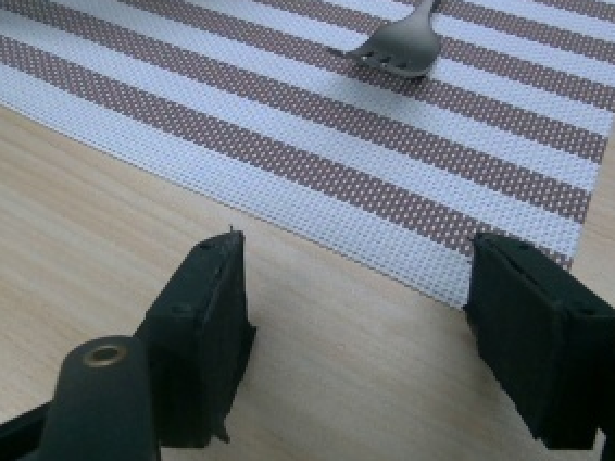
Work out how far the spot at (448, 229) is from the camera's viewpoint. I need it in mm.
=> About 121mm from the camera.
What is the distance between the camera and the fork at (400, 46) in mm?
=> I'd say 154mm.
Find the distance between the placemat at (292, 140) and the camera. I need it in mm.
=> Close to 139mm.
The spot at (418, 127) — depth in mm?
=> Roughly 140mm.
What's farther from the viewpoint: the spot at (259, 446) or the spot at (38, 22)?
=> The spot at (38, 22) is more distant.
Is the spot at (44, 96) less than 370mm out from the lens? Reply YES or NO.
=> YES.
